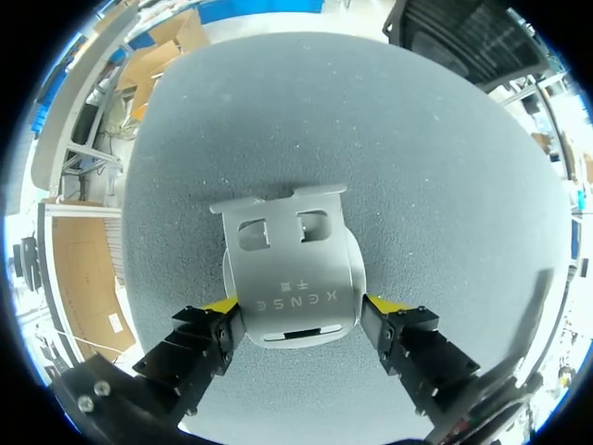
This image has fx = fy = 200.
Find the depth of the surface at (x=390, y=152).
The range from the camera to the surface at (x=390, y=152) is 4.5 in.

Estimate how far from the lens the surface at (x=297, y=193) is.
The camera's distance to the surface at (x=297, y=193) comes out to 3.7 in.

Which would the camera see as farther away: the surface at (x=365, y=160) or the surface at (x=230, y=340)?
Of the two, the surface at (x=365, y=160) and the surface at (x=230, y=340), the farther is the surface at (x=365, y=160).

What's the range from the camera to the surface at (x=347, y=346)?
From where the picture was taken, the surface at (x=347, y=346) is about 4.5 in away.

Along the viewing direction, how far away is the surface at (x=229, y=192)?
Relative to the camera, the surface at (x=229, y=192) sits at a depth of 4.3 in.

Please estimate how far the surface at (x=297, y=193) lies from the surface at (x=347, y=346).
Measured point to point, the surface at (x=297, y=193) and the surface at (x=347, y=346) are 4.2 in apart.

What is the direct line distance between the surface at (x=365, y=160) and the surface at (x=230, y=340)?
The estimated distance from the surface at (x=230, y=340) to the surface at (x=365, y=160) is 4.9 in.

